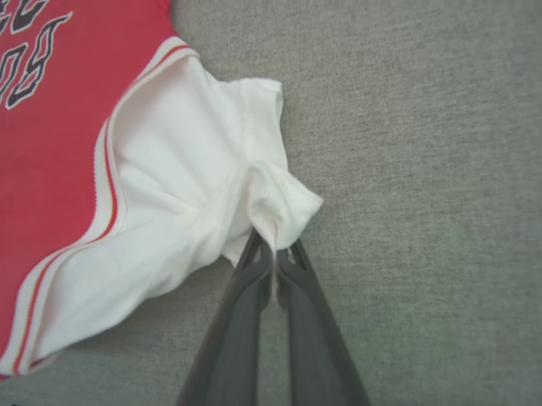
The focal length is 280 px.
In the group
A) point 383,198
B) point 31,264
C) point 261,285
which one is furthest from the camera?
point 31,264

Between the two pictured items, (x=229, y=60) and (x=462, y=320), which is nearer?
(x=462, y=320)

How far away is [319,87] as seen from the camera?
11.4 centimetres

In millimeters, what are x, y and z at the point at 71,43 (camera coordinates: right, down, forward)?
(-118, -95, 156)

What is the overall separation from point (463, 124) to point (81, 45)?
196 millimetres

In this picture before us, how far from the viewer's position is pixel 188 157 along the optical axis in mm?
114

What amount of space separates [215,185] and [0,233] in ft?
0.407

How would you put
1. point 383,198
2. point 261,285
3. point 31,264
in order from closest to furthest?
1. point 261,285
2. point 383,198
3. point 31,264

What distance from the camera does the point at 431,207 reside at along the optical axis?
0.314ft

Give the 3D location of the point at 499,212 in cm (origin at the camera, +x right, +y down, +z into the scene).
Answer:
(7.4, 0.3, 9.0)

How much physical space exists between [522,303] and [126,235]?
139 millimetres

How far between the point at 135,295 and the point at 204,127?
7.1cm

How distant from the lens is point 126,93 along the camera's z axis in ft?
0.400

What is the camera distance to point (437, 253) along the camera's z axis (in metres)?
0.093

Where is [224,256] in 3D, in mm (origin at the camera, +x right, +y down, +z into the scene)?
(-17, 20, 103)

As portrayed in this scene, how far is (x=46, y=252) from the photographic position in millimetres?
124

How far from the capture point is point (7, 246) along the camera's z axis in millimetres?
131

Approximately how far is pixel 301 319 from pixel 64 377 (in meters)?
0.131

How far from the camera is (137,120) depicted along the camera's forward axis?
0.404 feet

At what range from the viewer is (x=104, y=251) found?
0.111m

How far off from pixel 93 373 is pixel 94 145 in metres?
0.106

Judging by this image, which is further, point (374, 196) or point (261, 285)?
point (374, 196)
